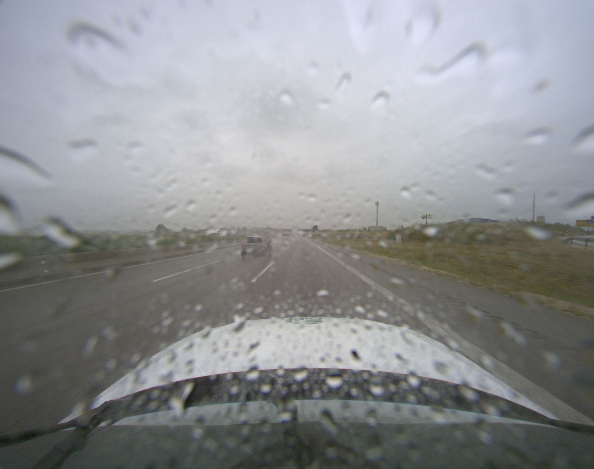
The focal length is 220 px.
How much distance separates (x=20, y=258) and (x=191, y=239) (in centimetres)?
1318

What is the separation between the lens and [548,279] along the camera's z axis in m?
8.01

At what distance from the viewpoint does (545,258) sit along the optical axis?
11.3 meters

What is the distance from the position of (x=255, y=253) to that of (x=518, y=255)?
50.0 feet

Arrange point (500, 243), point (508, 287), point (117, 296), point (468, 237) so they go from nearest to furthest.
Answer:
point (117, 296)
point (508, 287)
point (500, 243)
point (468, 237)

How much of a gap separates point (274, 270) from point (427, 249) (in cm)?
1453

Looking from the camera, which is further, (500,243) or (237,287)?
(500,243)

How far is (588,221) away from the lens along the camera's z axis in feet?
161

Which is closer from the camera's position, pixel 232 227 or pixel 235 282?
pixel 235 282

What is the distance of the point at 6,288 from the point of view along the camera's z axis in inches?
261

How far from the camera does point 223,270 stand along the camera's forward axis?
9.06m

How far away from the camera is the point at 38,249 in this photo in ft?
29.2

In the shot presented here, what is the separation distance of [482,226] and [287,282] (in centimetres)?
3422

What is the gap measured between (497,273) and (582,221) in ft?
258

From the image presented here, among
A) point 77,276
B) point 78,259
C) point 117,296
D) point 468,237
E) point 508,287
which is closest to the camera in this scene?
point 117,296

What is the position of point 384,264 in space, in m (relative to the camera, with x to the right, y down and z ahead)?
(4.10, 1.53, 10.96)

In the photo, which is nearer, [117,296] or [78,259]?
[117,296]

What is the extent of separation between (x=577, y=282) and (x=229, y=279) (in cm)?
1173

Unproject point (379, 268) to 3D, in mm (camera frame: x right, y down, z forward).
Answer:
(3427, 1512, 9672)

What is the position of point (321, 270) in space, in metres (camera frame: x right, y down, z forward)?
(0.85, 1.52, 9.19)

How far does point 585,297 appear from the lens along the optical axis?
21.2 ft

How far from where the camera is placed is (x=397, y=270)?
29.6ft

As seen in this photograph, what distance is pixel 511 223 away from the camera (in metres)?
30.8
